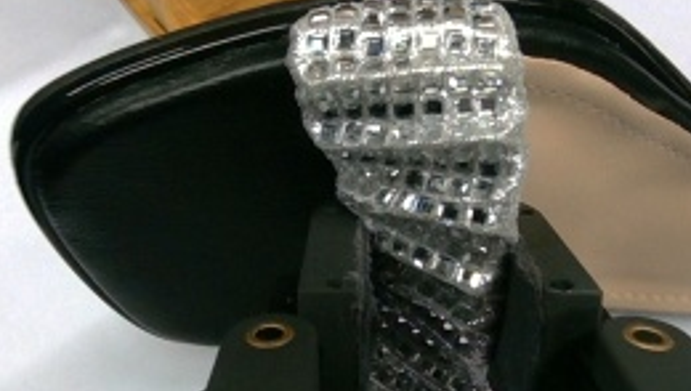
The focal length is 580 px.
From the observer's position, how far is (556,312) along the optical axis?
0.072 meters

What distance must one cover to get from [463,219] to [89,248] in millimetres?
68

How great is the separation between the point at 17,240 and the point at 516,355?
0.592ft

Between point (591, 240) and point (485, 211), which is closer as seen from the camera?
point (485, 211)

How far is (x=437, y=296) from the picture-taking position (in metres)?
0.090

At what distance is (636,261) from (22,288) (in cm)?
18.1

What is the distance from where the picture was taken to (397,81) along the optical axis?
0.078m

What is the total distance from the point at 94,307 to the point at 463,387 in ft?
0.420

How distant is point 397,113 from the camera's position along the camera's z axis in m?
0.080

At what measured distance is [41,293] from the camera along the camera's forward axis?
0.610ft

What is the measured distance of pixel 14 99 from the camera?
0.795ft

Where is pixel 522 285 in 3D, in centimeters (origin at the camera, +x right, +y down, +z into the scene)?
(2.5, 1.3, 7.9)

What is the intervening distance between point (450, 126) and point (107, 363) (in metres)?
0.136

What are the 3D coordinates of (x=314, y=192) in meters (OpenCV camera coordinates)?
(-0.005, 0.000, 0.098)

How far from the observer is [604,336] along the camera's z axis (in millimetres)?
69

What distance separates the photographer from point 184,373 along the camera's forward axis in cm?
16.4

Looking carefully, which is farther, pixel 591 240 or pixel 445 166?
pixel 591 240

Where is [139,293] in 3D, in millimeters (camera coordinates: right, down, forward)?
(-42, 20, 120)

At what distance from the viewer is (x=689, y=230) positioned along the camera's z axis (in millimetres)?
122

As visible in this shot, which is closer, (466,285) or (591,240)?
(466,285)
